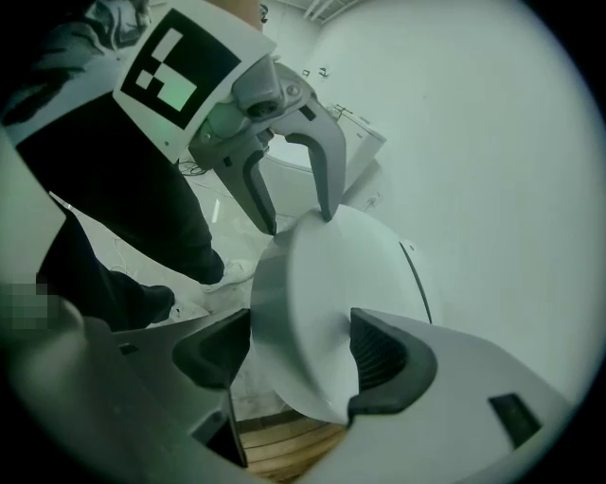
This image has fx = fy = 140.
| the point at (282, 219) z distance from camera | 1.021 m |
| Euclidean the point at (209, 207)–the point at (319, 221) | 0.965 m |
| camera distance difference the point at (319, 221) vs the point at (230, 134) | 0.047 m |
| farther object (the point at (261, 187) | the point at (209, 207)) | the point at (209, 207) |
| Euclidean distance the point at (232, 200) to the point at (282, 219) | 0.383 m |
